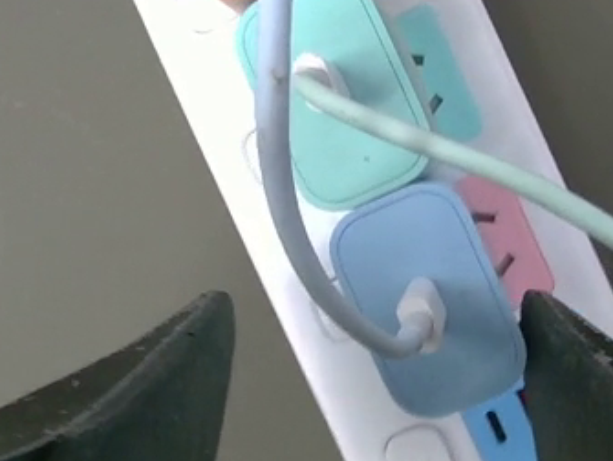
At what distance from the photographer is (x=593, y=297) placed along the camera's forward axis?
0.17 metres

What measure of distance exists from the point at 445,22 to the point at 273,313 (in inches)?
3.82

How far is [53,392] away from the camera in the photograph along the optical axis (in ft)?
0.32

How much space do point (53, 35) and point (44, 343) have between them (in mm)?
93

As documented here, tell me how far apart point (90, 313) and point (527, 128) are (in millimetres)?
141

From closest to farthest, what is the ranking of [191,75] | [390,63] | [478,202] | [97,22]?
[390,63] < [478,202] < [191,75] < [97,22]

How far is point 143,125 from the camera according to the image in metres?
0.22

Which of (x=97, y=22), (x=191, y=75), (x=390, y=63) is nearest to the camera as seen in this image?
(x=390, y=63)

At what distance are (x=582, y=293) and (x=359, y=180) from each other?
0.07 metres

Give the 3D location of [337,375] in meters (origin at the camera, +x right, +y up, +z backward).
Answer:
(0.008, -0.037, -0.183)

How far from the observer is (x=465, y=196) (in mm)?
163

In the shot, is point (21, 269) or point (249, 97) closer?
point (249, 97)

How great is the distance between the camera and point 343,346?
181 millimetres

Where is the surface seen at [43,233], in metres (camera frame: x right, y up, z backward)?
(-0.079, -0.001, -0.228)

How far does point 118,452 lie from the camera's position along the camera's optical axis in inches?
3.52

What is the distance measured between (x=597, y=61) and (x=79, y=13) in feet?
0.49

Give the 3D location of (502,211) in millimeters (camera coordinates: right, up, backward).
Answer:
(45, 4, -163)

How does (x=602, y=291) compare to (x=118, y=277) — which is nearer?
(x=602, y=291)

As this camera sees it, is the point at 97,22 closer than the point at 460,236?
No

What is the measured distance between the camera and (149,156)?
218 millimetres

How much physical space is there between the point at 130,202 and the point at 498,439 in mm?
125

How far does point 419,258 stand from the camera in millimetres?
132

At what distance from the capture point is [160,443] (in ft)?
0.34
